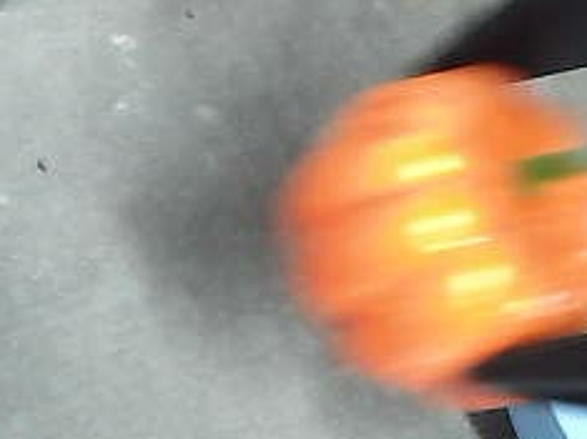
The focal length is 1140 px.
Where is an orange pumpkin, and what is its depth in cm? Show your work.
Position in the image: (452, 232)
Edge pixels: (347, 109), (543, 337)
Span in the image = √((543 - 347)² + (337 - 109)²) = 301 px
True span ≈ 6.6 cm
Distance = focal length · true span / span in the image = 1140 · 6.6 / 301 = 25.0 cm
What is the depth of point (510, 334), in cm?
23.1
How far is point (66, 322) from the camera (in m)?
0.382
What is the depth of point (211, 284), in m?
0.410
